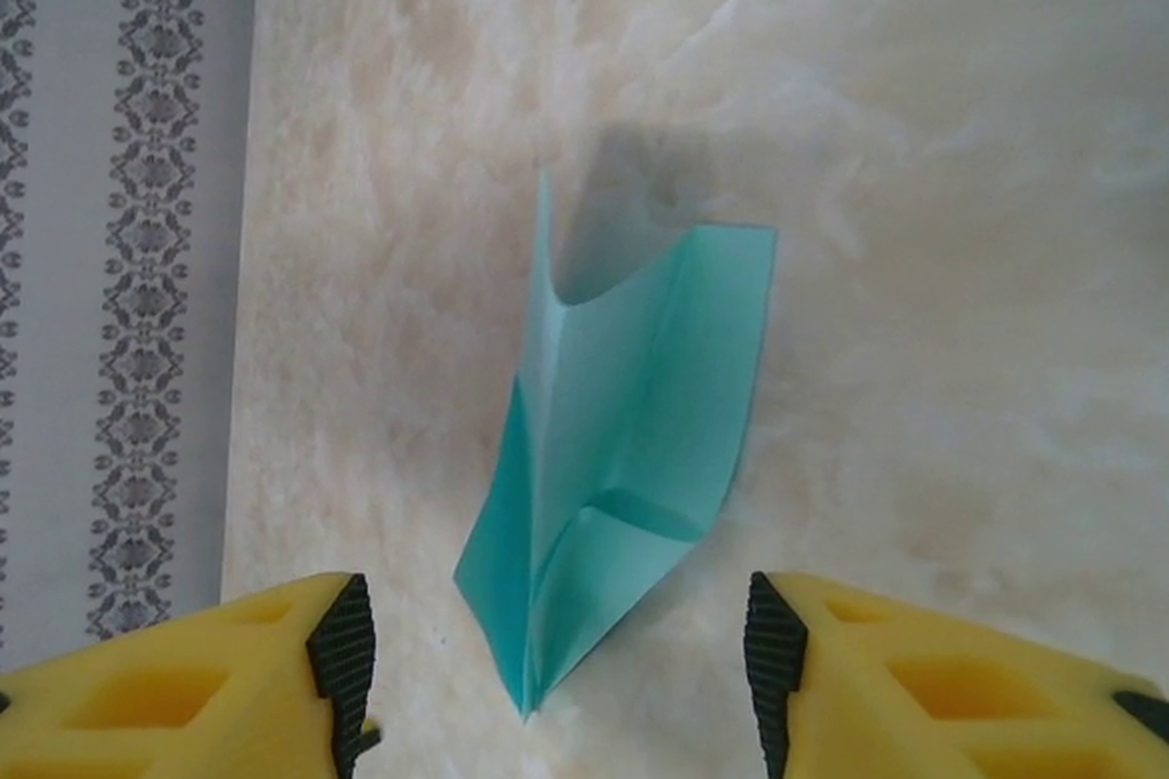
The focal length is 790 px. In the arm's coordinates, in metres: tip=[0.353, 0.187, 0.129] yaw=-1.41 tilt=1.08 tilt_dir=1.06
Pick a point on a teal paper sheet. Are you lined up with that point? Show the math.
Teal paper sheet: at (632, 386)
Going straight down, the gripper lands at: (1037, 526)
Error right in the image: about -0.116 m
Error up in the image: about 0.032 m
Image right, in the arm's axes = (cos(yaw), sin(yaw)) = (cos(-1.41), sin(-1.41)) = (0.160, -0.987)
Image up, in the arm's axes = (-sin(yaw), cos(yaw)) = (0.987, 0.160)
Move = error right * image right + error up * image up = -0.116 * (0.160, -0.987) + 0.032 * (0.987, 0.160) = (0.013, 0.120) m
Target = tip + move = (0.353, 0.187) + (0.013, 0.120) = (0.366, 0.307) m
Length of the move = sqrt(0.013^2 + 0.120^2) = 0.121 m
Lined up (within 0.02 m)? 0.121 >= 0.02, so no
